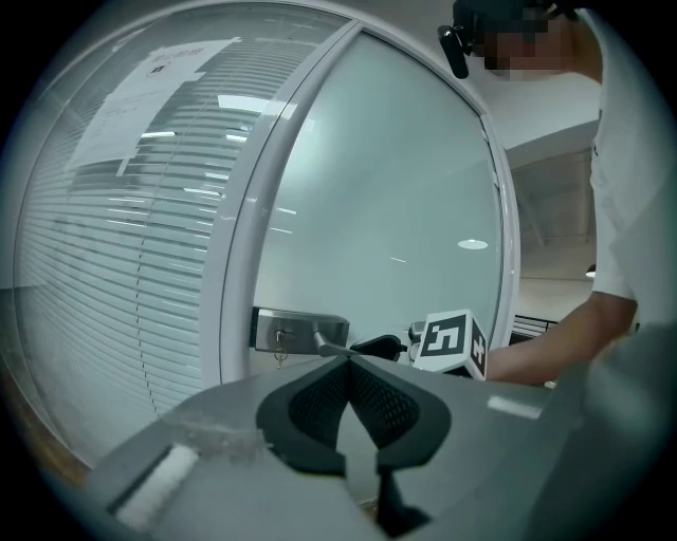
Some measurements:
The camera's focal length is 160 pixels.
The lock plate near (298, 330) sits two hundred sixty-one millimetres from the camera.
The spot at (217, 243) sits one hundred seventy-nine millimetres from the camera.
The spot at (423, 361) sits one hundred forty-eight millimetres from the camera.
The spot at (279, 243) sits two hundred fifty-six millimetres from the camera.
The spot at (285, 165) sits two hundred forty millimetres from the camera.
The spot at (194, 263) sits one hundred seventy-one millimetres from the camera.
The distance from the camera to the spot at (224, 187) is one hundred seventy-eight millimetres.
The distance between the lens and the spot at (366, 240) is three hundred twelve millimetres.
